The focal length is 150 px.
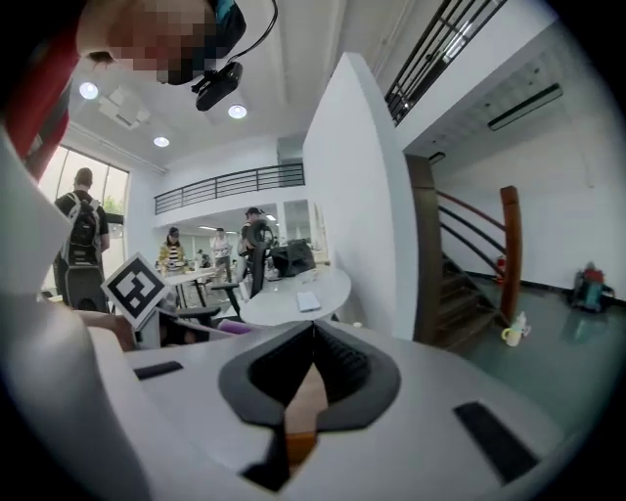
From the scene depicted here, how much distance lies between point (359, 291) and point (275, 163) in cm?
478.3

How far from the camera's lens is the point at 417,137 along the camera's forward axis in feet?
4.998

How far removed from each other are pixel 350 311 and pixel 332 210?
88.5 centimetres

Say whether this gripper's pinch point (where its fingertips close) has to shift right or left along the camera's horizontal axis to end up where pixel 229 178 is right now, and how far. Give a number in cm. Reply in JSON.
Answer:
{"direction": "left", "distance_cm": 273.1}

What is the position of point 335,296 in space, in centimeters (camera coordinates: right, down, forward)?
(8.3, 19.1, 56.3)

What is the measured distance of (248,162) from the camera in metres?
4.191

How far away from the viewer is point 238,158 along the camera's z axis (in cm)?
415.0

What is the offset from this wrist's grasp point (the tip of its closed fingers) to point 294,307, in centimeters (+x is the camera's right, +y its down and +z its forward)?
(-6.3, 15.8, 39.5)

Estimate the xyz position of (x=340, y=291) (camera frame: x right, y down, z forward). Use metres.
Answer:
(0.114, 0.186, 0.625)

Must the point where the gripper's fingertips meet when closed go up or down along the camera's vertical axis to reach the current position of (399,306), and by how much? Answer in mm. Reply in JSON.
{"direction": "down", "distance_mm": 168}

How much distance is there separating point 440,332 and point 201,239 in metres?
7.706

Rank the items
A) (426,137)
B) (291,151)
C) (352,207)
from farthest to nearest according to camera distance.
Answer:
(291,151) → (426,137) → (352,207)

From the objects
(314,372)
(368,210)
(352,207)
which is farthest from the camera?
(352,207)

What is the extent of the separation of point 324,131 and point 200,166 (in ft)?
17.226

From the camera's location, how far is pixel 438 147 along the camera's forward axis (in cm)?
179.3

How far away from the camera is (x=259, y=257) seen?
68.3 centimetres

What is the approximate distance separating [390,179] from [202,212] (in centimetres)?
530.5

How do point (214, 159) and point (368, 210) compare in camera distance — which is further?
point (214, 159)

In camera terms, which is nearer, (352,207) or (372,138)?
(372,138)

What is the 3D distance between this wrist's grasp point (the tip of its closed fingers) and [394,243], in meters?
0.479

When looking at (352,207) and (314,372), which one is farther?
(352,207)

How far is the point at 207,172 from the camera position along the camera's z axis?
159.56 inches

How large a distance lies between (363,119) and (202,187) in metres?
5.451

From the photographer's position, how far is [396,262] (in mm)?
486

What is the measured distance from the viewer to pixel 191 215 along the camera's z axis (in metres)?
3.981

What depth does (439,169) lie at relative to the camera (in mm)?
2218

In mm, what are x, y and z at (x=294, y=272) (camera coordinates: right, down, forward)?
(-134, 164, 988)
